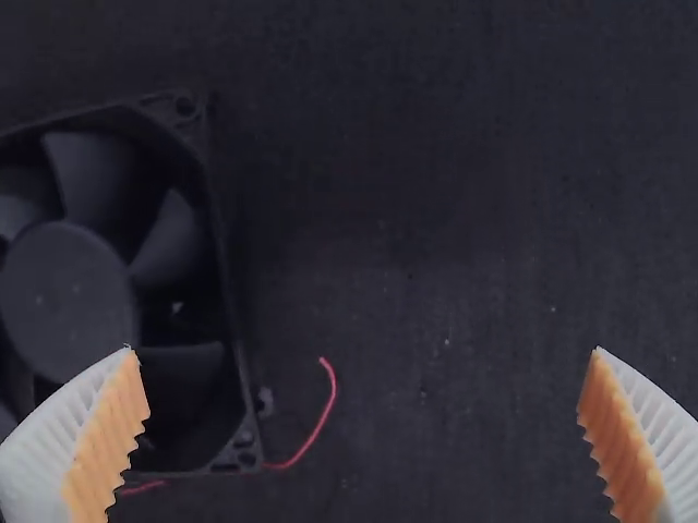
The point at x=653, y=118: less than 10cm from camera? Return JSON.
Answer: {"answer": false}
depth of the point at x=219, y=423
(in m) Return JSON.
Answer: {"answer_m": 0.146}
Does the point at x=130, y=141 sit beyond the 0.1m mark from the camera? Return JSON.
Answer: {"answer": true}
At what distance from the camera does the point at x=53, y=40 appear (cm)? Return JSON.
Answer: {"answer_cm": 14.6}
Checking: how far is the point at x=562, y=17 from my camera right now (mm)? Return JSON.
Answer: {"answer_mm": 152}
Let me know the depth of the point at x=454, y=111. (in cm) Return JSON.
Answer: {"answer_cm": 15.8}
